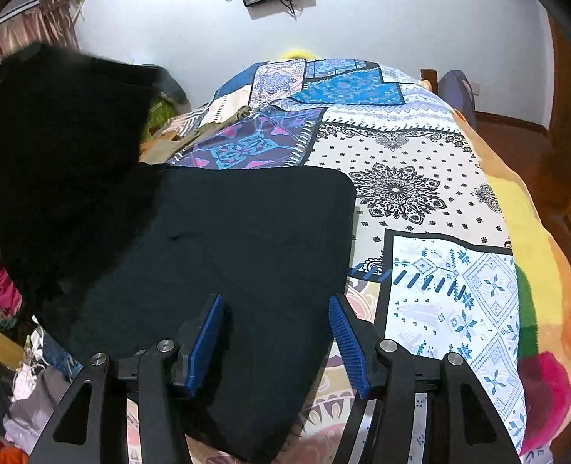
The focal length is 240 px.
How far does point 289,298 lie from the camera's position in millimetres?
119

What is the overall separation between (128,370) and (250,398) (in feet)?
0.174

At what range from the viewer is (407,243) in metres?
0.161

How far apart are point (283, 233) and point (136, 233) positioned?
4.88 inches

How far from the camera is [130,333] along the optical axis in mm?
109

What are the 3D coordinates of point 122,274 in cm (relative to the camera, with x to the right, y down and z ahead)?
(-11.7, 2.9, 13.9)

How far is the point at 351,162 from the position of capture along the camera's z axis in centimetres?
26.4

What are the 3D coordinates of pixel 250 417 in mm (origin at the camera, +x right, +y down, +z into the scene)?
(-14, 78, 76)

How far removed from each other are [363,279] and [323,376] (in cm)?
6.6

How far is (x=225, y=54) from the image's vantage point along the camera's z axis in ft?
4.064

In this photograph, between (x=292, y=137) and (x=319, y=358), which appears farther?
(x=292, y=137)

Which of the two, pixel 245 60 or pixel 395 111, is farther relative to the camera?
pixel 245 60

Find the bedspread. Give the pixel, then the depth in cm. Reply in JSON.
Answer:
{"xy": [434, 171], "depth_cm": 22.1}

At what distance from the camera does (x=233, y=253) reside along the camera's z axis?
142 mm

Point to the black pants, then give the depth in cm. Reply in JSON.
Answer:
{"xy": [250, 233], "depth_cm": 15.1}

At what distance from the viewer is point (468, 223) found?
0.164 metres

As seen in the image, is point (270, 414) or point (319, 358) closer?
point (270, 414)

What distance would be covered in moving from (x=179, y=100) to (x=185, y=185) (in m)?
1.760

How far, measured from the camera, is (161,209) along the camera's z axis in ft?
0.599
